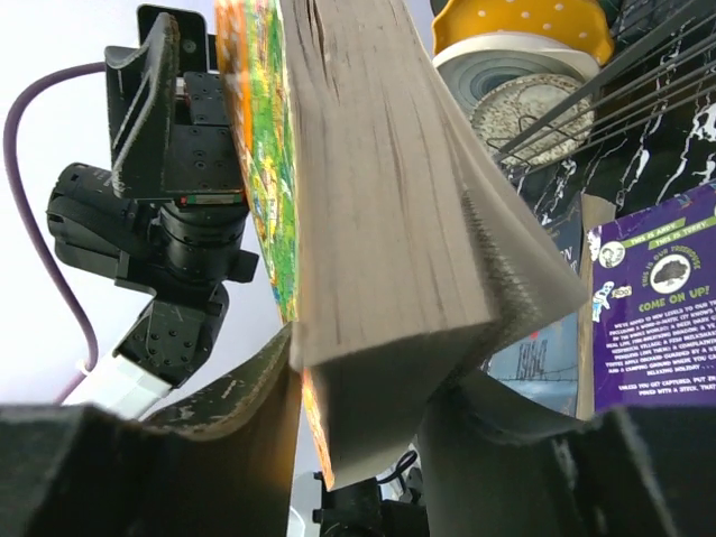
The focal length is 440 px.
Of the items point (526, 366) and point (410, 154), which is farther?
point (526, 366)

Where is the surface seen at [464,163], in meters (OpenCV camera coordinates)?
(0.019, -0.019, 0.080)

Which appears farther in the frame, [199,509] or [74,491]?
[199,509]

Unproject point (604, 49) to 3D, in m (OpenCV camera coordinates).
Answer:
(0.252, -0.224, 0.445)

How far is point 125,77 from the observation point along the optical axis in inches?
8.58

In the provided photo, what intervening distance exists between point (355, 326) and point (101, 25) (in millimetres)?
739

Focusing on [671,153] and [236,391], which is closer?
[236,391]

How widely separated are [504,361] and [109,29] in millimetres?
682

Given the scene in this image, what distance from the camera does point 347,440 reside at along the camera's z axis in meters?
0.10

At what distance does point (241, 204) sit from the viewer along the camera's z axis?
262mm

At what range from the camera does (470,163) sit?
8.0 centimetres

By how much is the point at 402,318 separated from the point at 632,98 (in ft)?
1.58

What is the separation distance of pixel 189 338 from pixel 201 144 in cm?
15.4

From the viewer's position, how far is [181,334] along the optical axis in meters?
0.32

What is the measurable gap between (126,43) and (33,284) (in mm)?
363

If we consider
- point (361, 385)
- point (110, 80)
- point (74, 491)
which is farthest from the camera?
point (110, 80)

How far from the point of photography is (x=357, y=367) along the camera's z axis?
69 mm

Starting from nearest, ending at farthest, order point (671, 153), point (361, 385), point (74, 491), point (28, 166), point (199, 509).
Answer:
point (74, 491)
point (199, 509)
point (361, 385)
point (671, 153)
point (28, 166)

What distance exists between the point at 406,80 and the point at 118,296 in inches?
25.98

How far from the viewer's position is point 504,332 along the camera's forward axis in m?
0.07

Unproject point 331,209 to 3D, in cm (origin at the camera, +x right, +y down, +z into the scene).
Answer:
(-0.4, -1.0, 7.3)

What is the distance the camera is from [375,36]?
0.09 m

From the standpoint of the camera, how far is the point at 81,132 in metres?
0.61
